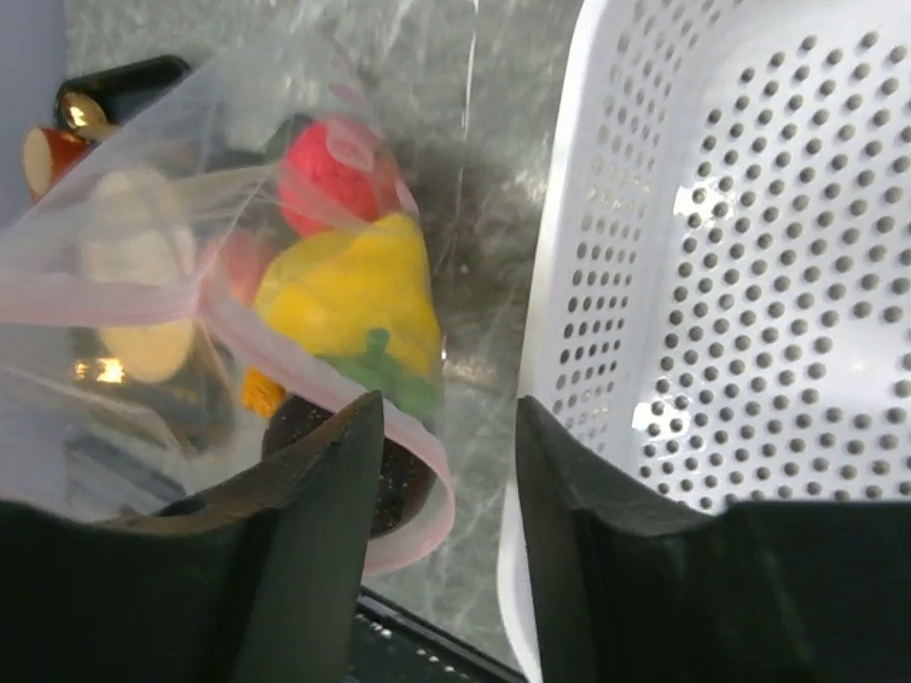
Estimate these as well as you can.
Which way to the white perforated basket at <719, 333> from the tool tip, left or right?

Right

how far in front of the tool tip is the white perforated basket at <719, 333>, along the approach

About 93 millimeters

